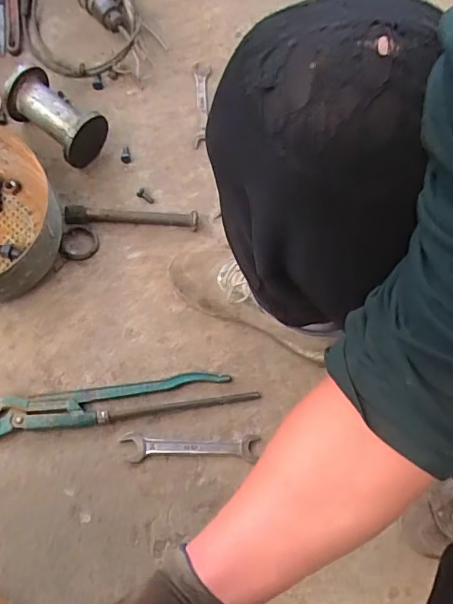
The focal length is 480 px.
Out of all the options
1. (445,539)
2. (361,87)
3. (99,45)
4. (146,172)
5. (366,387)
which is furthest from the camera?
(99,45)

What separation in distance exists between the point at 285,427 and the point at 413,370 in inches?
4.91

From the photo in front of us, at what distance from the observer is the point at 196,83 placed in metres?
0.909

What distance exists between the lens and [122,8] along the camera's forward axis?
905 mm

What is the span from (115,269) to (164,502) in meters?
0.377

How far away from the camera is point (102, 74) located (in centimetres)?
87.6

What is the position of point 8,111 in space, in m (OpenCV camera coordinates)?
(-0.363, -0.314, 0.798)

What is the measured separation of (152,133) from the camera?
86.7cm

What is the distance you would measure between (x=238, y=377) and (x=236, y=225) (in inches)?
16.47

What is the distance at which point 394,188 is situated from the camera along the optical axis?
0.919 feet

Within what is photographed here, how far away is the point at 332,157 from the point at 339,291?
10.2cm

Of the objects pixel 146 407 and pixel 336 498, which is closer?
pixel 336 498

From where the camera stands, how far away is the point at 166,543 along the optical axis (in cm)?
66.1

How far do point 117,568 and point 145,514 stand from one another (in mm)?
83

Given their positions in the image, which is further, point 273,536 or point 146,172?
point 146,172

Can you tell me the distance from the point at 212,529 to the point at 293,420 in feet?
0.374

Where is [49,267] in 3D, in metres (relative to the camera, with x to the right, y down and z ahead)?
(-0.273, -0.052, 0.721)

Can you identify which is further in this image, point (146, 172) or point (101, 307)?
point (146, 172)

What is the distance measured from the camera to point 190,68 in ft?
3.026

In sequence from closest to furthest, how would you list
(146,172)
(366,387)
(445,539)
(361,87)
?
(361,87), (366,387), (445,539), (146,172)

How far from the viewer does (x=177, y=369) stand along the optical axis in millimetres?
734

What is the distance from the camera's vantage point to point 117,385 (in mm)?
712

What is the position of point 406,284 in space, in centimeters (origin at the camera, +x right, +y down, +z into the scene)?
(10.2, -0.8, 28.9)
